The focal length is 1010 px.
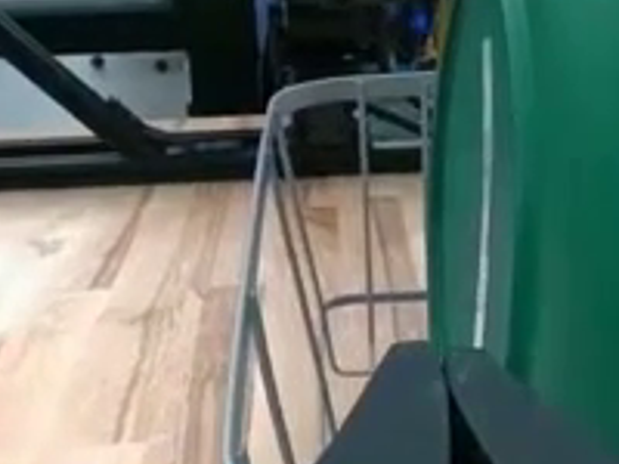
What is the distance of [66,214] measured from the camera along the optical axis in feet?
2.300

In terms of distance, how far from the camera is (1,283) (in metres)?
0.602

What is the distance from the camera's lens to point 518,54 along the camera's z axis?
232mm

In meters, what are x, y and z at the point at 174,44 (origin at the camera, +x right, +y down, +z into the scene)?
(-0.145, -0.204, 1.093)

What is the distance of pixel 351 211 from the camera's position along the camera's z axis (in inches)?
26.47

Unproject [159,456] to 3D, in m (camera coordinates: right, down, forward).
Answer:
(-0.063, 0.094, 0.424)

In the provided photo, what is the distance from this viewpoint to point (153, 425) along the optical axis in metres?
0.447

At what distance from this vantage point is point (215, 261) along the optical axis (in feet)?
2.001

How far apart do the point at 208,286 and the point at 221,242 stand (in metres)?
0.063

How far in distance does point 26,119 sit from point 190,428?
53.4 centimetres

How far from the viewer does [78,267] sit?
24.18 inches

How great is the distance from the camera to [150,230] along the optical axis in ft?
2.167

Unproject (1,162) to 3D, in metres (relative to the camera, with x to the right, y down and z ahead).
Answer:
(-0.241, -0.055, 0.793)

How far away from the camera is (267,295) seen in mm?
562
